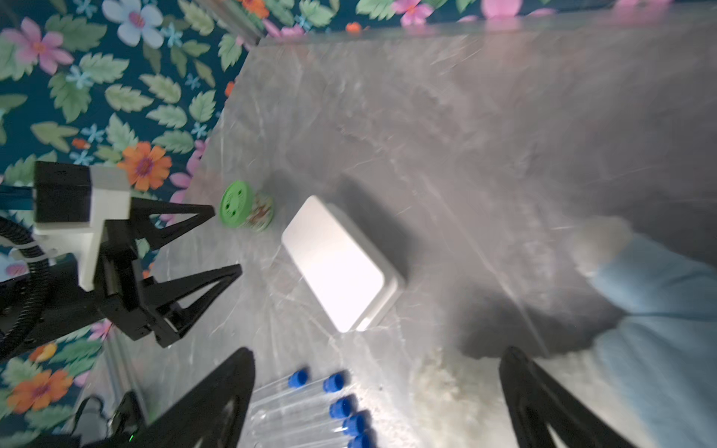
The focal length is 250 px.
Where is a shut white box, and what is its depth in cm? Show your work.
Position in the image: (337, 263)
Edges: (293, 217), (382, 317)
Apparent size = √((382 − 293)² + (317 − 217)²) = 134 px
Real size ≈ 14.7 cm
Distance from the camera = focal length × real size ÷ apparent size = 250 × 14.7 ÷ 134 = 27.4 cm
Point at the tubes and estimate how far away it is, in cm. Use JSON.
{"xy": [286, 411], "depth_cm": 30.3}
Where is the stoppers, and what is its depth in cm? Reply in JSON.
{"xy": [335, 382], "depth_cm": 27.0}
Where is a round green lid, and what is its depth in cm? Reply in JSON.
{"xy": [234, 204], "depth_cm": 38.2}
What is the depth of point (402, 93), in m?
0.339
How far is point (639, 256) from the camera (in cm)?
15.5
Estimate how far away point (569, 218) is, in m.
0.213
